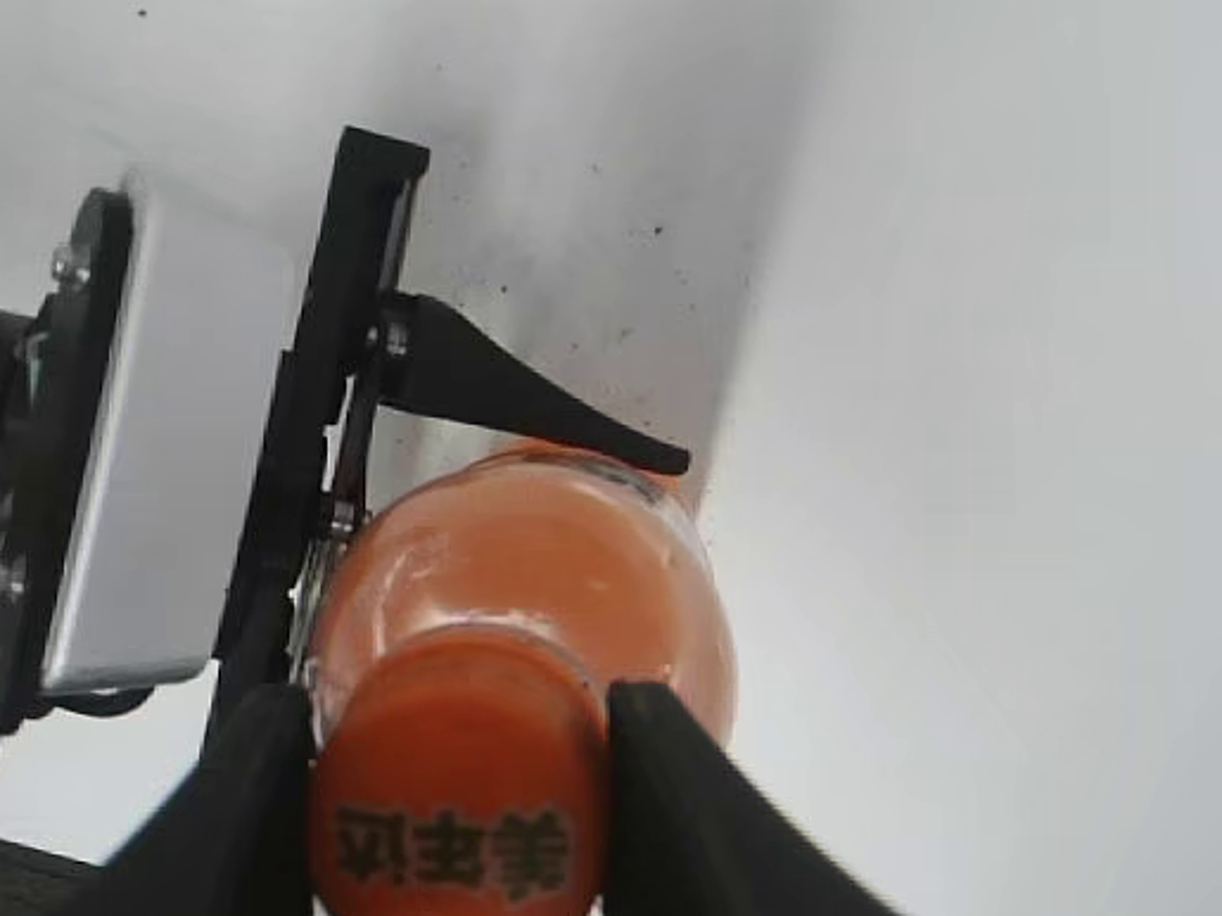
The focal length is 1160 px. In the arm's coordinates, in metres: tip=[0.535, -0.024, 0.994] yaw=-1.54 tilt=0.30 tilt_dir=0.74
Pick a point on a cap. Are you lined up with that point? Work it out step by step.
Cap: pixel (459, 843)
Going straight down, the gripper lands at: (464, 770)
Error right in the picture ≈ 0.001 m
Error up in the picture ≈ -0.007 m
Picture right, in the arm's axes = (cos(yaw), sin(yaw)) = (cos(-1.54), sin(-1.54)) = (0.031, -1.000)
Picture up, in the arm's axes = (-sin(yaw), cos(yaw)) = (1.000, 0.031)
Move = error right × picture right + error up × picture up = 0.001 × (0.031, -1.000) + (-0.007) × (1.000, 0.031) = (-0.007, -0.001) m
Goal = tip + move = (0.535, -0.024) + (-0.007, -0.001) = (0.528, -0.025) m
Distance to move = √((-0.007)² + (-0.001)²) = 0.007 m
Lined up (within 0.02 m)? 0.007 < 0.02, so yes
